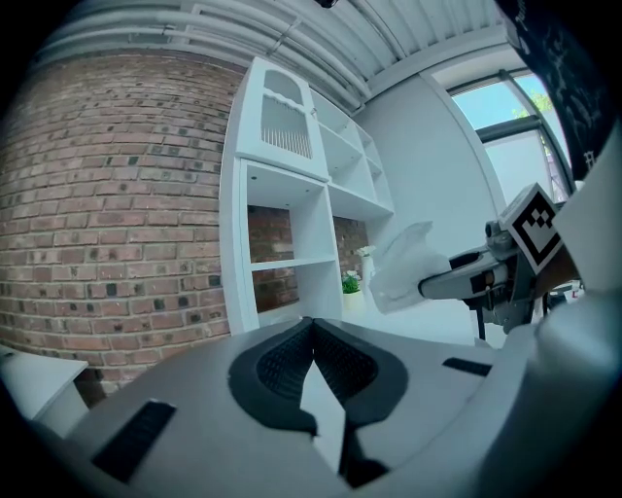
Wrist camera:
**Question:** I'm wondering how far pixel (445,295) is from pixel (288,246). (Unit: millimeters)
**Answer:** 628 mm

**Question:** What depth does the camera see the pack at pixel (403,266) at? (Unit: millimeters)
**Answer:** 159 mm

**Question:** From the camera, how far is pixel (196,250)? (Unit: millimeters)
**Answer:** 439 mm

**Question:** What's the distance from my viewpoint to pixel (445,295)? (Unit: millimeters)
**Answer:** 128 mm

